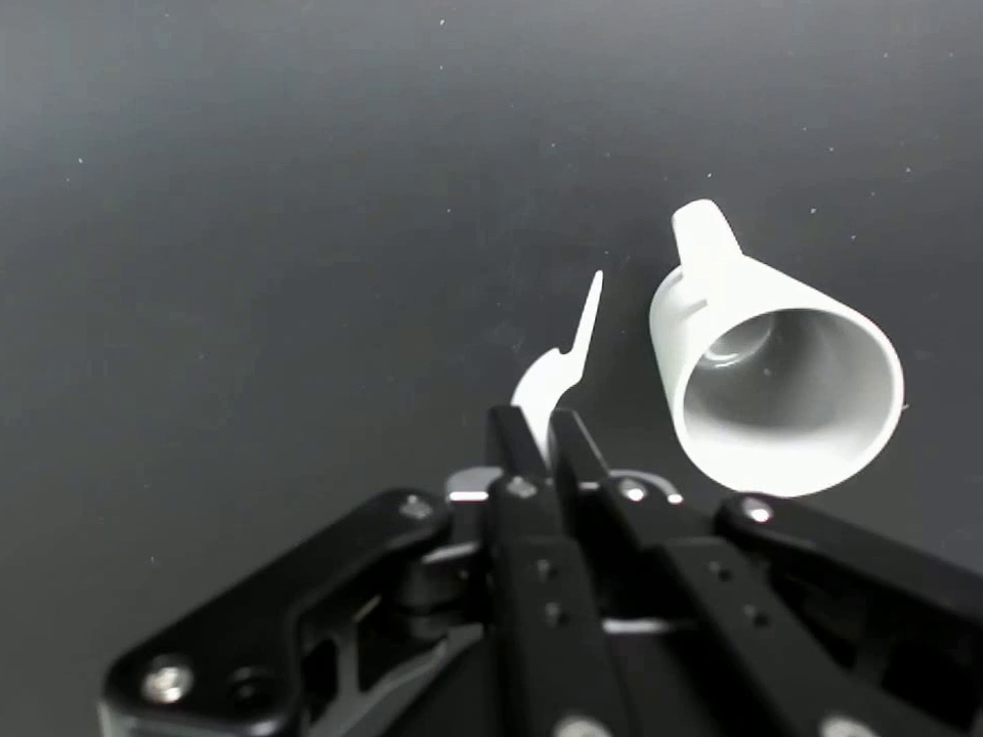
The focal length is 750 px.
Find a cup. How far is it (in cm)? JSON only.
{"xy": [767, 430], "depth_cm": 34.7}
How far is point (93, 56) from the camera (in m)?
0.42
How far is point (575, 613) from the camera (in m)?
0.09
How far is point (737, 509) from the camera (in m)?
0.12
